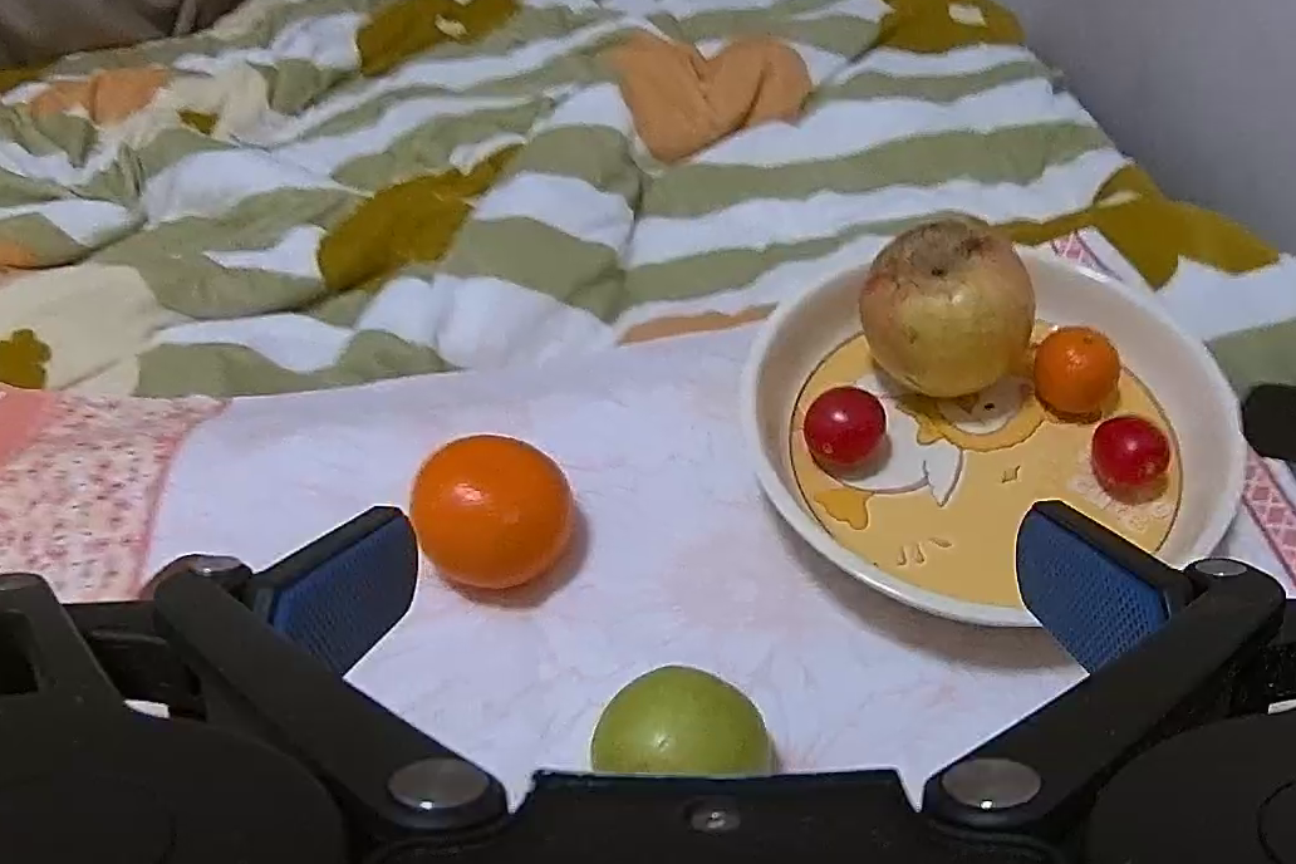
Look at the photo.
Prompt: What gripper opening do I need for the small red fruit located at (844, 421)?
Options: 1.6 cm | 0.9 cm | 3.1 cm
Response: 3.1 cm

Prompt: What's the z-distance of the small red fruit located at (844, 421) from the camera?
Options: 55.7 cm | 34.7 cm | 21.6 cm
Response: 34.7 cm

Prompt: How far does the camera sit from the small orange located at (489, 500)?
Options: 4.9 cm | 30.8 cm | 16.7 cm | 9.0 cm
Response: 30.8 cm

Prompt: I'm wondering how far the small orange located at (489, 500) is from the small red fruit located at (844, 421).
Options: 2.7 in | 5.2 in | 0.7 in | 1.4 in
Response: 5.2 in

